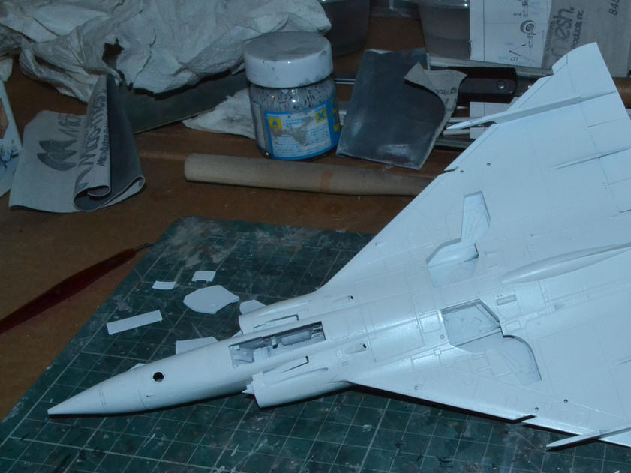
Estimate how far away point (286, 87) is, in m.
0.506
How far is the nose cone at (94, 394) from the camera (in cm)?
35.3
